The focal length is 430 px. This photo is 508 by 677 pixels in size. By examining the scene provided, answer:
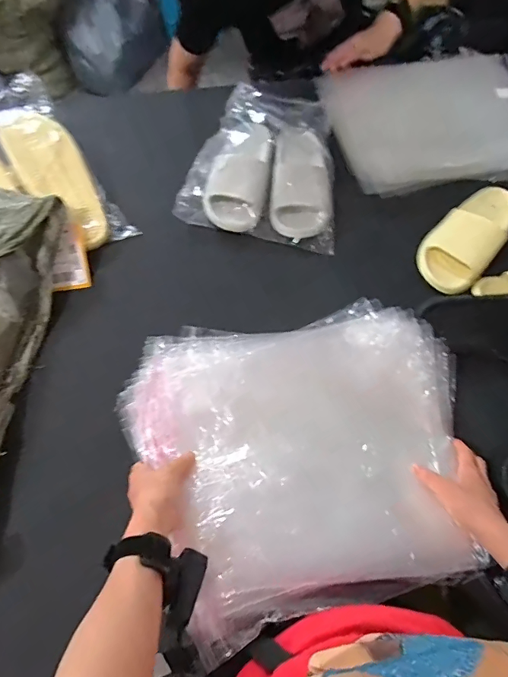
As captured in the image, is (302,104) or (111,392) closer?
(111,392)

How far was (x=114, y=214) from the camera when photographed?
0.759m

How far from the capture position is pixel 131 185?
0.884 meters

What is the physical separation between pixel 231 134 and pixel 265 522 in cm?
65.0

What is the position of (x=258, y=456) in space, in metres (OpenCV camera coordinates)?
(0.005, 0.151, 0.547)

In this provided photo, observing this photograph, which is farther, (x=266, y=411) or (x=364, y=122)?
(x=364, y=122)

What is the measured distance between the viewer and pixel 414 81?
103.3 cm

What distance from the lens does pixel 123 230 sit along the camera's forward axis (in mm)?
758

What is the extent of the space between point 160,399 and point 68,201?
0.396 meters

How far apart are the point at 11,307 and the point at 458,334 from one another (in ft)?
2.232

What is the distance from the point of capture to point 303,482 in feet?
1.788

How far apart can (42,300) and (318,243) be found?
18.23 inches

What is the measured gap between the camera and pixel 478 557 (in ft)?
1.637

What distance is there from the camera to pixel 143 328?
2.422 ft

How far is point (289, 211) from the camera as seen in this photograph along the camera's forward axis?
2.587ft

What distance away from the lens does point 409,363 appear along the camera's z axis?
0.588 meters

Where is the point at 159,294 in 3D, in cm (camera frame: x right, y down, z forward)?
(-16.4, -7.5, 75.3)

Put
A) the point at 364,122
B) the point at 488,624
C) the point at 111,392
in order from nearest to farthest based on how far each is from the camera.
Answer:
the point at 488,624, the point at 111,392, the point at 364,122

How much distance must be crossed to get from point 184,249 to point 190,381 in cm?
29.2

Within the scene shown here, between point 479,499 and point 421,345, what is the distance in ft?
0.679

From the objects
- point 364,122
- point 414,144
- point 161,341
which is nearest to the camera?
point 161,341

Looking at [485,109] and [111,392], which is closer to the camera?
[111,392]

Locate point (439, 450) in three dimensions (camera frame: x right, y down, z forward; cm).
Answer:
(24.5, 14.9, 56.2)
